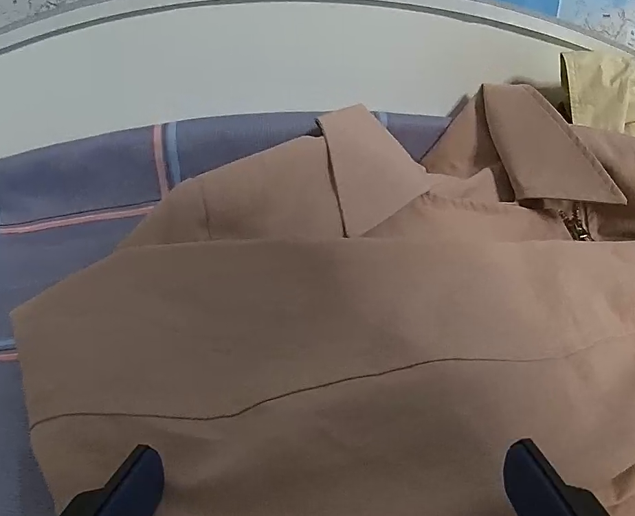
How far from the spot at pixel [608, 86] is the spot at pixel [114, 86] in centimeters? Answer in JSON.
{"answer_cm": 38.2}
Please report the distance between the lens and the metal zipper. [centimeters] Answer in JSON.
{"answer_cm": 25.1}
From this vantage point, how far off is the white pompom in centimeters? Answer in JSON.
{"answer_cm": null}
Give a pixel on a dusty-pink jacket, and its distance along the optical axis in centimeters. Answer in JSON.
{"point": [330, 350], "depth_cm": 14.8}
